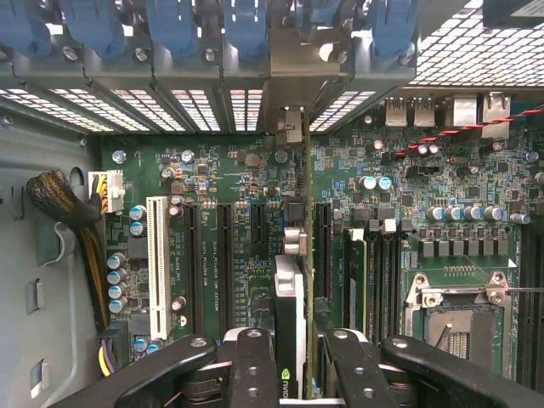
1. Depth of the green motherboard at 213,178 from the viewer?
21.1 centimeters
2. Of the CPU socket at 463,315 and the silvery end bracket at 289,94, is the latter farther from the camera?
no
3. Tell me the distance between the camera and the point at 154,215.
19.8 centimeters
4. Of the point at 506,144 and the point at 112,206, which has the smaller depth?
the point at 112,206
